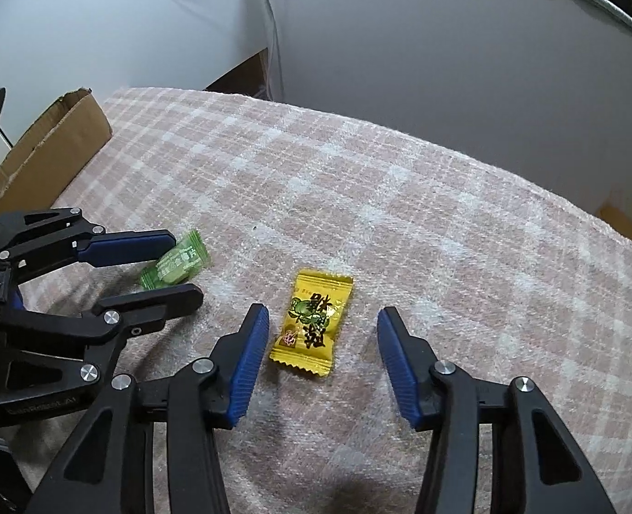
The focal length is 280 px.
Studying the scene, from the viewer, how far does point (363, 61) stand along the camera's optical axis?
20.15 inches

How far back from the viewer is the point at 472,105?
18.12 inches

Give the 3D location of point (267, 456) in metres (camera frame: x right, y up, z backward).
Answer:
(-0.021, -0.087, -0.100)

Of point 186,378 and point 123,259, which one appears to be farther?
point 123,259

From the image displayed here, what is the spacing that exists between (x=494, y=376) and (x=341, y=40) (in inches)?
26.01

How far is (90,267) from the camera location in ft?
0.51

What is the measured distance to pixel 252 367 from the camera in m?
0.09

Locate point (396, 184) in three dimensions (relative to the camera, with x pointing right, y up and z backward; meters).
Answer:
(0.048, 0.043, -0.161)

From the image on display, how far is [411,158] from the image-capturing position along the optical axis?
0.17 m

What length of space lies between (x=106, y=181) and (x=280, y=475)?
0.26 m

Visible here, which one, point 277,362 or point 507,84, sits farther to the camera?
point 507,84

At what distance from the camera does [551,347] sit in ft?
0.34

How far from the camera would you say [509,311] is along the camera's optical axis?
0.12m

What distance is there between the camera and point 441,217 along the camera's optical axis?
5.80 inches

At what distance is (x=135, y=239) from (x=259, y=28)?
68.5 centimetres

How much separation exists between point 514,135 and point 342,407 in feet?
2.05

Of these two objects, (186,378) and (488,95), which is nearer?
(186,378)
